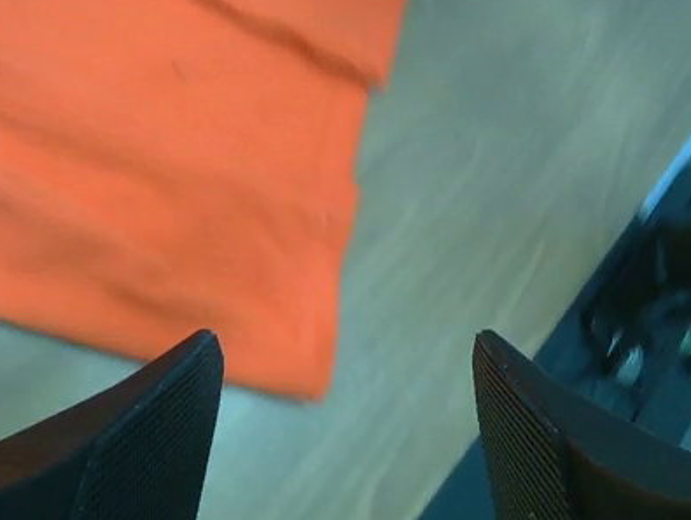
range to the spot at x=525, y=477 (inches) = 4
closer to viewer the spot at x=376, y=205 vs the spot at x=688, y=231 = spot at x=376, y=205
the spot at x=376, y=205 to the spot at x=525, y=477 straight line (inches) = 10
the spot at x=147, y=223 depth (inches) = 11
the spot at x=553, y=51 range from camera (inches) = 17
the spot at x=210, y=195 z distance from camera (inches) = 11
